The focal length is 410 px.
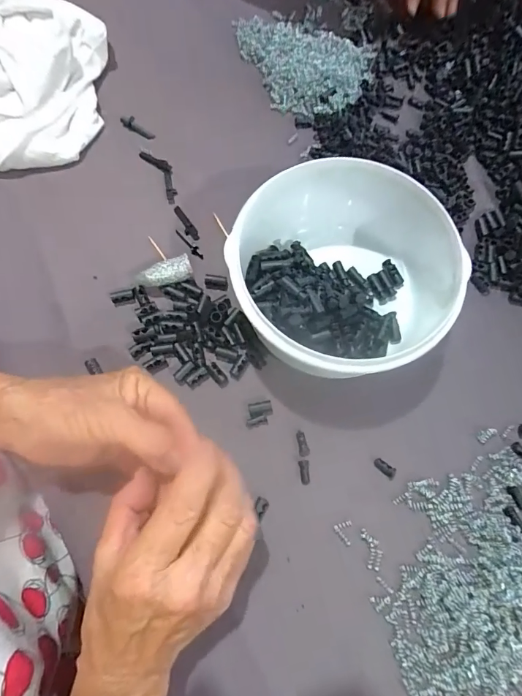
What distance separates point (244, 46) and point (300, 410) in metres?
0.385

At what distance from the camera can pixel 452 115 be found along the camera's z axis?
403 mm

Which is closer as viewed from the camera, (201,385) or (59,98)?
(201,385)

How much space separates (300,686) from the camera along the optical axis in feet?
0.876

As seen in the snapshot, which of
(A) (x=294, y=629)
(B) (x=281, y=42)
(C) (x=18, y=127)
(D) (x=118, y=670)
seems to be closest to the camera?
(D) (x=118, y=670)

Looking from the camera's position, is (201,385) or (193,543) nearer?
(193,543)

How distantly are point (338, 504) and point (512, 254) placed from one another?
0.265m

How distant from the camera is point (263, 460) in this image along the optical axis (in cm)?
31.1

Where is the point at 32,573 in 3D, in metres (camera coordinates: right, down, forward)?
(-0.160, 0.158, 0.286)

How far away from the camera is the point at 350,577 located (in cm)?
28.6

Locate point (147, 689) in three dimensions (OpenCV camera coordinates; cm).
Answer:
(-6.2, 18.8, 22.2)

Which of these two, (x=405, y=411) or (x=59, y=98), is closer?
(x=405, y=411)

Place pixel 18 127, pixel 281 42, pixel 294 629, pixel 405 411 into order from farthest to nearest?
pixel 281 42
pixel 18 127
pixel 405 411
pixel 294 629

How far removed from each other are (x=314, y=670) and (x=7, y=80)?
535mm

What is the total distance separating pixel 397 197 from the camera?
316 millimetres

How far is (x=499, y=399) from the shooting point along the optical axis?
330 millimetres

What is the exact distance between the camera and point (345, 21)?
452mm

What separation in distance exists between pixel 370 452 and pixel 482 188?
0.900 ft

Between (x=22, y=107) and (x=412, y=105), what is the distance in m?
0.374

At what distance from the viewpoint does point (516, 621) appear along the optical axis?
27.5 cm

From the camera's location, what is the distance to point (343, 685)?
0.269 m

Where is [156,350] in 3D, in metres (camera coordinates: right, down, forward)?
(-0.085, 0.002, 0.333)

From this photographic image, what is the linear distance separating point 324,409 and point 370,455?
0.049 meters
